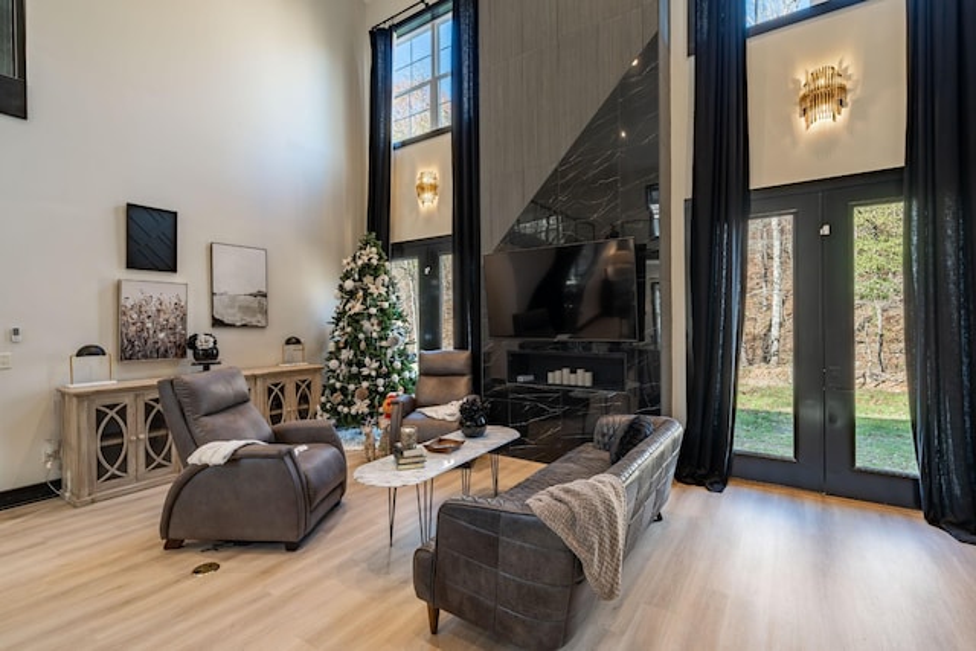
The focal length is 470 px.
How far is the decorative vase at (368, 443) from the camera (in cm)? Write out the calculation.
Endpoints: (368, 424), (371, 461)
Physical size ≈ 37.4 cm
Size in pixels = √((371 - 368)² + (461 - 424)²) = 37 px
Depth = focal length · physical size / size in pixels = 470 · 37.4 / 37 = 475.1 cm
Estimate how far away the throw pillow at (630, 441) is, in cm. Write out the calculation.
Endpoints: (610, 457), (653, 422)
Physical size ≈ 35.1 cm
Size in pixels = √((653 - 610)² + (457 - 422)²) = 55 px
Depth = focal length · physical size / size in pixels = 470 · 35.1 / 55 = 299.9 cm
